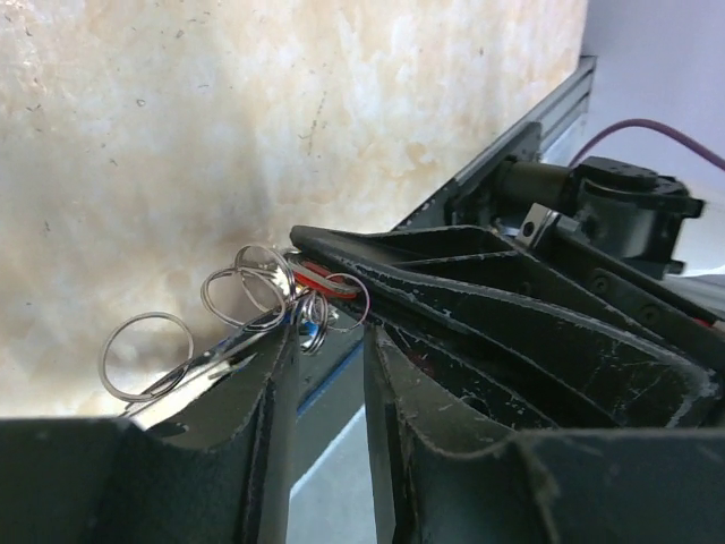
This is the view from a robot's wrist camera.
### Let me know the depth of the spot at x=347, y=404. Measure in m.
about 0.347 m

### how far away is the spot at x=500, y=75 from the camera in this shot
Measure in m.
about 0.415 m

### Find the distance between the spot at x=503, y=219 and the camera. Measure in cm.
about 45.5 cm

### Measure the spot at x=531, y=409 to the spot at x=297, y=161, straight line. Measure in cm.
about 15.8 cm

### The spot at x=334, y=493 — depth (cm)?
about 37.9 cm

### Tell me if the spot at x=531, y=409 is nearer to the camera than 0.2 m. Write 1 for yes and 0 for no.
1

